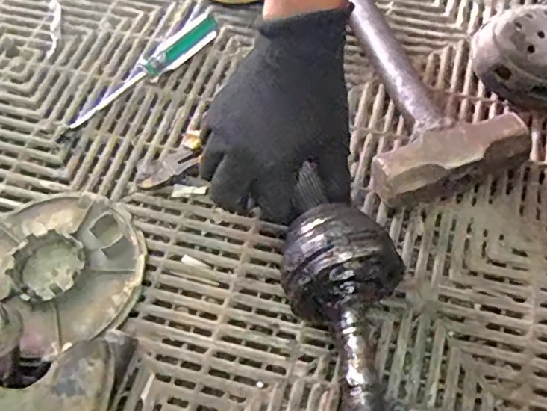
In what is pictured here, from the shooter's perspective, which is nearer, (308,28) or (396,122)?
(308,28)

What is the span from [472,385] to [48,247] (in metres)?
0.338

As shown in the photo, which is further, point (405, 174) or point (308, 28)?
point (405, 174)

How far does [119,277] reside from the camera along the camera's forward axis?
17.70 inches

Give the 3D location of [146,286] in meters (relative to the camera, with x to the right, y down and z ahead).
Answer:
(-0.098, 0.063, 0.452)

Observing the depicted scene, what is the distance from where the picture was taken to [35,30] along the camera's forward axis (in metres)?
0.591

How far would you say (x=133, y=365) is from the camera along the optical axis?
0.424 meters

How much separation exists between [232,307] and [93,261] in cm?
11.6

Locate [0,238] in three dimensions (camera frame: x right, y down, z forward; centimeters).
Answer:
(-21.8, 2.6, 47.3)

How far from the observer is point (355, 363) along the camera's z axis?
35.7 centimetres

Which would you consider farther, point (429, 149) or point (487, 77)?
point (487, 77)

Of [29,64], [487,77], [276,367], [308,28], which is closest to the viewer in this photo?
[308,28]

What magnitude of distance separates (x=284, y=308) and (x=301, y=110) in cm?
15.3

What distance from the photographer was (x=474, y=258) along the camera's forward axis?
44.3 cm

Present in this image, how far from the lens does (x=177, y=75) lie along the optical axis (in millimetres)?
553

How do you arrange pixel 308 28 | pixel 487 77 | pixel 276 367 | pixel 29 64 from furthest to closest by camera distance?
1. pixel 29 64
2. pixel 487 77
3. pixel 276 367
4. pixel 308 28

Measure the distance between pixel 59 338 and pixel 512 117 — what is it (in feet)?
1.258

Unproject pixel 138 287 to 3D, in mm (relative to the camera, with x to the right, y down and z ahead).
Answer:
(-102, 62, 444)

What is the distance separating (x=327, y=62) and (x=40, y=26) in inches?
14.03

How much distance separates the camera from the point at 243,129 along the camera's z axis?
385mm

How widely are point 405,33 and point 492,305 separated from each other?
0.942ft

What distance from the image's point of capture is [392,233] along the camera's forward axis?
461mm

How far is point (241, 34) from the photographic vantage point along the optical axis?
0.581 m
